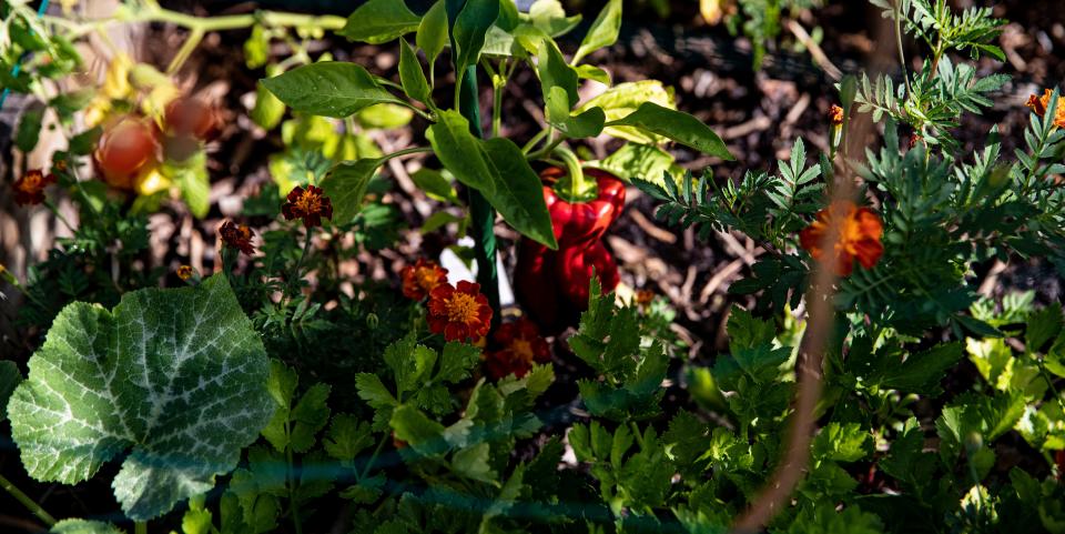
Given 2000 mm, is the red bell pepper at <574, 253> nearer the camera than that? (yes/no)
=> Yes
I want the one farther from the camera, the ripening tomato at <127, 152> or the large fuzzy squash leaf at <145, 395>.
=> The ripening tomato
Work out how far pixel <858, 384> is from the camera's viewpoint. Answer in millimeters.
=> 685 mm
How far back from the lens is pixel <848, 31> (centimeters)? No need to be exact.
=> 107 cm
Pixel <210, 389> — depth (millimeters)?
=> 664 mm
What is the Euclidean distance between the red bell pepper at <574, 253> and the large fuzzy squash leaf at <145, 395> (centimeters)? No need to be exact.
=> 28 cm
